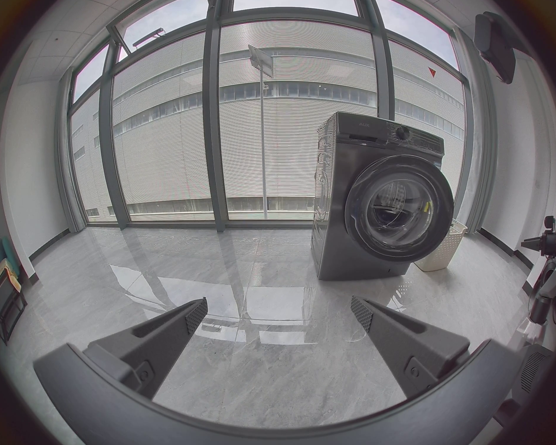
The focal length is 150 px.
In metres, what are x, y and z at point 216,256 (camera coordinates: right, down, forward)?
(-0.447, 0.246, 1.050)

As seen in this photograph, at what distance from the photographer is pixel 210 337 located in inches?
20.58

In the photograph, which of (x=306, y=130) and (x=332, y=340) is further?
(x=306, y=130)

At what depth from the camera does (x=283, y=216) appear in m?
1.494

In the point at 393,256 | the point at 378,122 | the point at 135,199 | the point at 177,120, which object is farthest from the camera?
the point at 135,199

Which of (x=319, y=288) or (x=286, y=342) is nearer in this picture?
(x=286, y=342)

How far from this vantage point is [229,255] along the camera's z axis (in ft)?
3.484

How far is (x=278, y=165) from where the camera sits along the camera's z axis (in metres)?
1.292

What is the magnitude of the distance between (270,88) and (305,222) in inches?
48.55

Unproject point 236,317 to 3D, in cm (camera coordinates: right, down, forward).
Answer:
(-18.9, 44.0, 62.5)

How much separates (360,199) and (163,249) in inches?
57.45

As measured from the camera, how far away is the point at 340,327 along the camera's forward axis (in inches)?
22.32

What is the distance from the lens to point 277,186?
1376mm

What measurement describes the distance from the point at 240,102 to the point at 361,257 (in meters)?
1.450

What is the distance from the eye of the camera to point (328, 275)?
2.606 ft

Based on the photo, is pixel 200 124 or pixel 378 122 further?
pixel 200 124

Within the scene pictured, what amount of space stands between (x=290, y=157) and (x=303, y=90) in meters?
0.586

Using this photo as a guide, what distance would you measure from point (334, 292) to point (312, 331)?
0.849 feet

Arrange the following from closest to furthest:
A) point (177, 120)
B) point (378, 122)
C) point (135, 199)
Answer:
point (378, 122) → point (177, 120) → point (135, 199)

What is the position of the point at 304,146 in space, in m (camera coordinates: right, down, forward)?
(0.223, -0.641, 1.212)

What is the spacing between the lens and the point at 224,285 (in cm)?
80.8

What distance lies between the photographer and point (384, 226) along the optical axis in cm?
67.4

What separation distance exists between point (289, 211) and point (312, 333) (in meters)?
1.088
